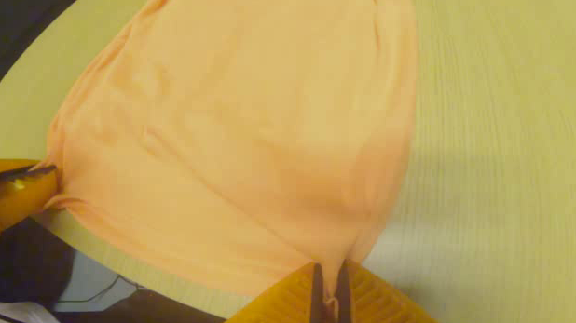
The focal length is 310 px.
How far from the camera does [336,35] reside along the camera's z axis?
0.754ft

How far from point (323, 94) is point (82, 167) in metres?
0.206

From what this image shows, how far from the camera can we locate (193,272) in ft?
0.531

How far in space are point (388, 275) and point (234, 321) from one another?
84 mm

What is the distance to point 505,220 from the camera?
0.440ft

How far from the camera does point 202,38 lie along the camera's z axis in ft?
0.851

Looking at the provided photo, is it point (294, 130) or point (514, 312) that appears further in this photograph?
point (294, 130)

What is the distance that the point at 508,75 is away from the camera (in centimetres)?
17.7

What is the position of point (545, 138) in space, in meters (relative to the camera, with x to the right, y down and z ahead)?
(0.175, -0.014, 0.148)

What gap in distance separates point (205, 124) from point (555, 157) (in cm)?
24.6

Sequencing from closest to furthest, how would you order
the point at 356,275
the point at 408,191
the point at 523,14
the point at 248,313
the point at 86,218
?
the point at 248,313, the point at 356,275, the point at 408,191, the point at 86,218, the point at 523,14

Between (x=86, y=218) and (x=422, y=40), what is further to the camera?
(x=422, y=40)

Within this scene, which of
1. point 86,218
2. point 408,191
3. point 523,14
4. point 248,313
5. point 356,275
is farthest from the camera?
point 523,14

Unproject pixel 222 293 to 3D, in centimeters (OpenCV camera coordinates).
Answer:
(-4.0, 8.6, 15.4)

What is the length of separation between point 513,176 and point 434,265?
0.262 feet

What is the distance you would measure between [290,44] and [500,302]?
26.1 cm

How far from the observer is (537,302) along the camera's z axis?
0.105 m

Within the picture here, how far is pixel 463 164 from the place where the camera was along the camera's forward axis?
156 millimetres

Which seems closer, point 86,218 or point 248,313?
point 248,313

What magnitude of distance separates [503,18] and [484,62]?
9.8 centimetres

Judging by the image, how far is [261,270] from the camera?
6.10 inches

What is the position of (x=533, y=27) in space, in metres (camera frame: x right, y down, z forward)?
(0.247, -0.153, 0.196)

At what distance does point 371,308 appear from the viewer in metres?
0.100
